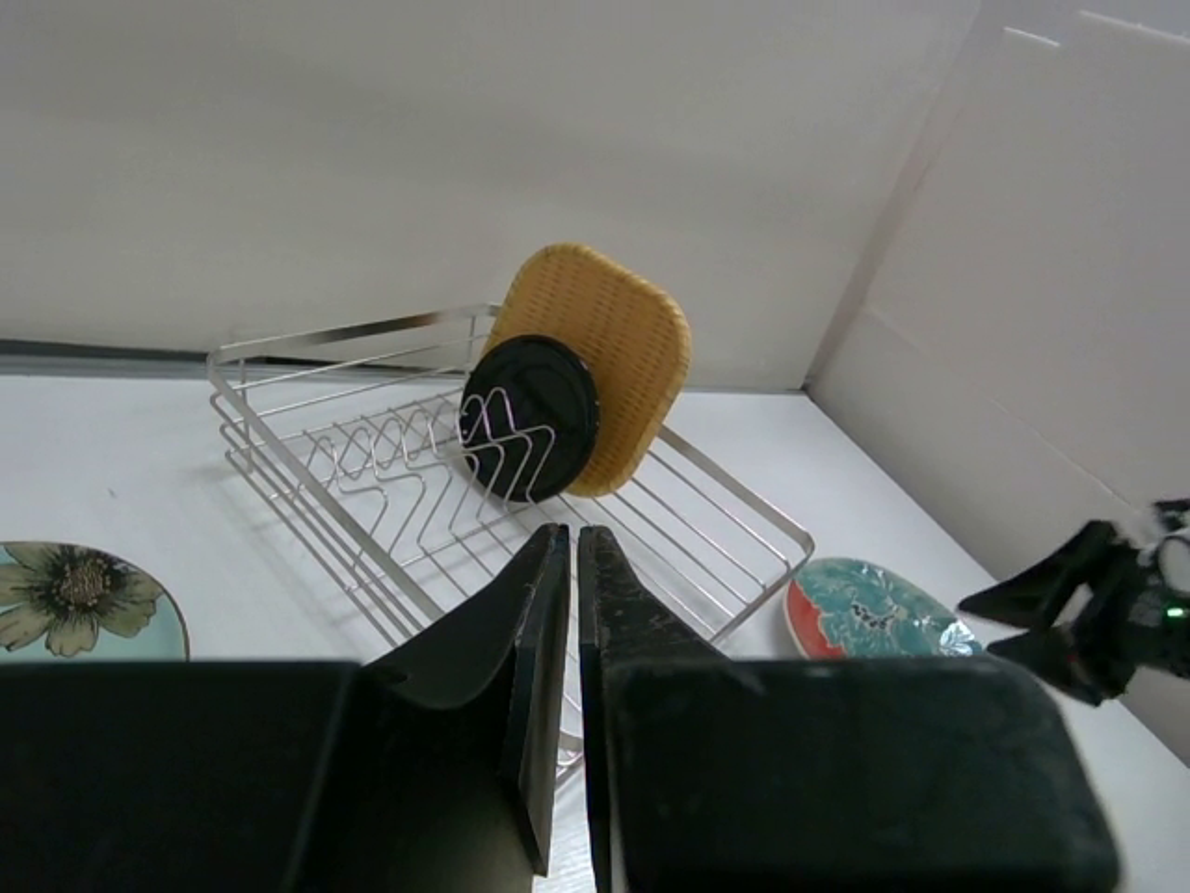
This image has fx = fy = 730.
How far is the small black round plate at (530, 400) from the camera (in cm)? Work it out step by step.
Physical span ≈ 14.6 cm
Opposite edges: (529, 335), (529, 501)
Apparent span = 501 - 335 = 166 px
Depth = focal length × physical span / apparent span = 730 × 14.6 / 166 = 64.2 cm
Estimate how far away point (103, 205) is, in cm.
59.2
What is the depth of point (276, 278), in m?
0.690
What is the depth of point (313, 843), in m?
0.034
